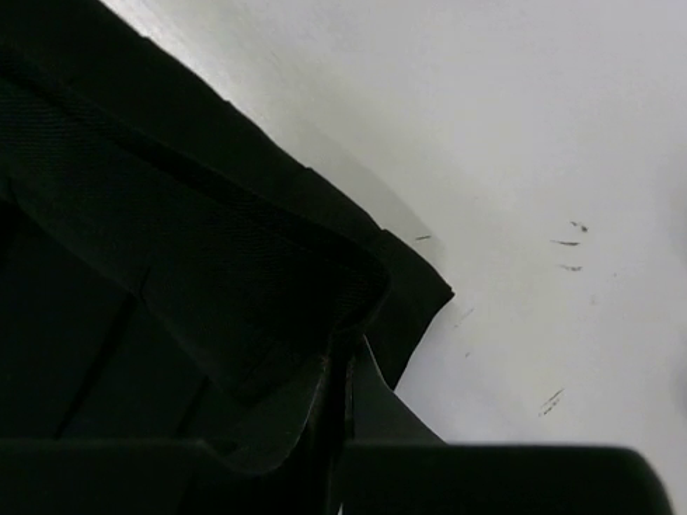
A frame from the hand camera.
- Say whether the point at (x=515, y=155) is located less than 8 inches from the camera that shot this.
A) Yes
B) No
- B)
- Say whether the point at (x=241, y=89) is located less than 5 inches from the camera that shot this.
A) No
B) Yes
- A)
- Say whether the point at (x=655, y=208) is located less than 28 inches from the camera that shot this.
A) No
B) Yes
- B)
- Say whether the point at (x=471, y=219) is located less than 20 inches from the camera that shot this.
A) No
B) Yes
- B)
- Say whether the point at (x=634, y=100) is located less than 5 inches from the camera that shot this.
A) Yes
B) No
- B)
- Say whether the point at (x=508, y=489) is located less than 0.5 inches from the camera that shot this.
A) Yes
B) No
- B)
